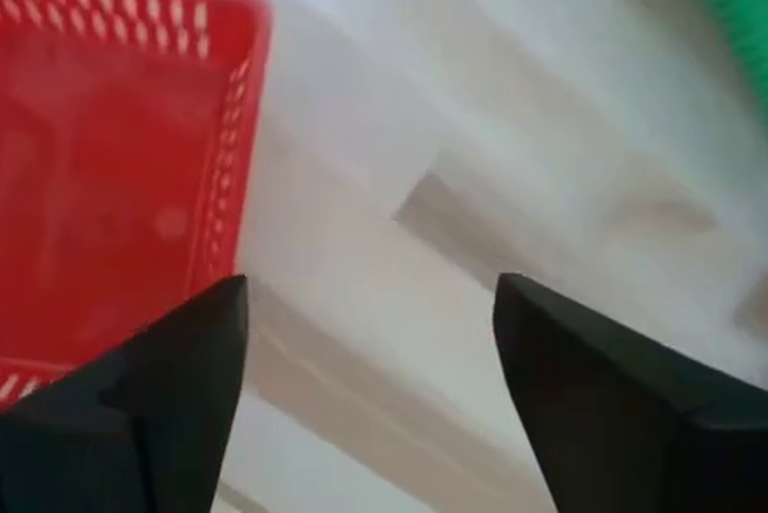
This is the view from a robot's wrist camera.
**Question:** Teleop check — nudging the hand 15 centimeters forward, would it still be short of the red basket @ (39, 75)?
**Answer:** no

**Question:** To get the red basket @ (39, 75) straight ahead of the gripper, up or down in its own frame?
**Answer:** up

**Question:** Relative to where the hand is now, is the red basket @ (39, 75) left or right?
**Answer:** left

